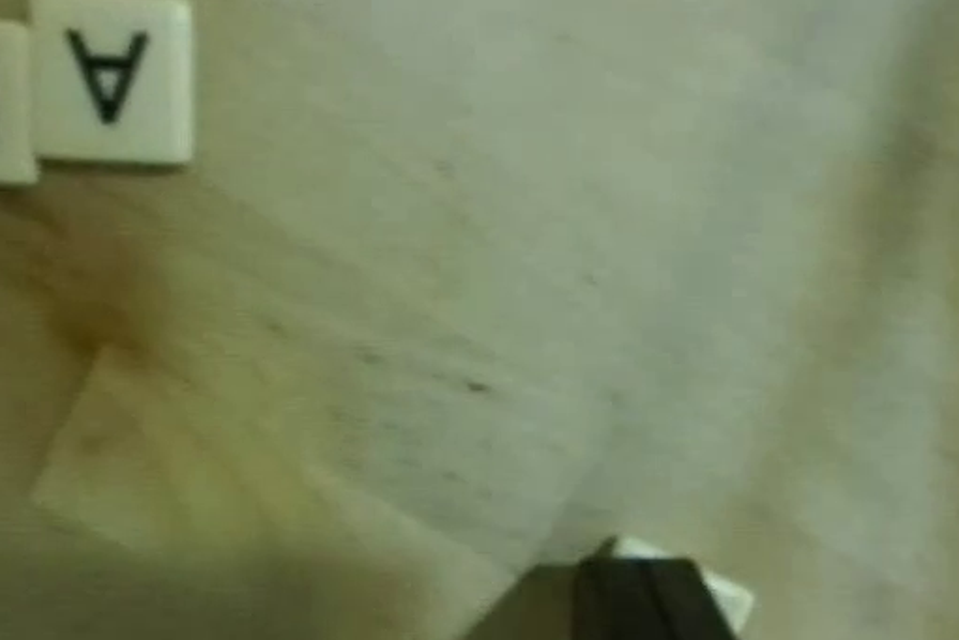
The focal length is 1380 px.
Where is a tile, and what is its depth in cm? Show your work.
Position in the image: (109, 40)
Edge pixels: (34, 78), (194, 78)
Size in pixels = 194 − 34 = 160 px
Physical size ≈ 1.9 cm
Distance from the camera = focal length × physical size ÷ size in pixels = 1380 × 1.9 ÷ 160 = 16.4 cm
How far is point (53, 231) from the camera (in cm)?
17.1
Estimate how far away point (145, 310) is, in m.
0.17
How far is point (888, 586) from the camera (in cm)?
17.5
